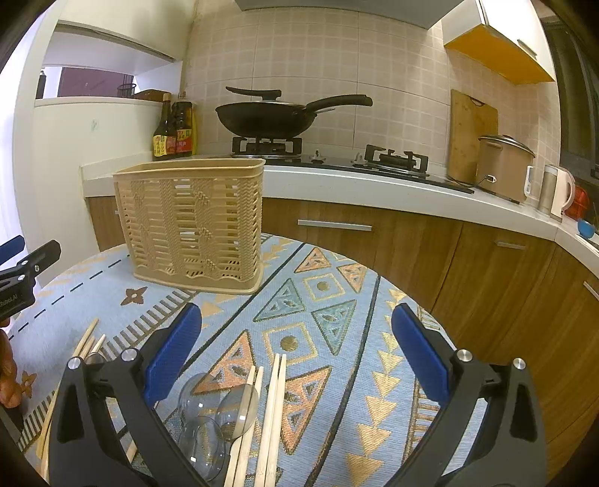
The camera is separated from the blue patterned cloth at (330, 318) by 236 mm.
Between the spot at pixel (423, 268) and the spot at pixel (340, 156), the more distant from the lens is the spot at pixel (340, 156).
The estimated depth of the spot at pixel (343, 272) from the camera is 319 mm.
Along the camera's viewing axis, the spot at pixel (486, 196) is 525 mm out.
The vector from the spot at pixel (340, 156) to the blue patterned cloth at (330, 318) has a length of 840 mm.
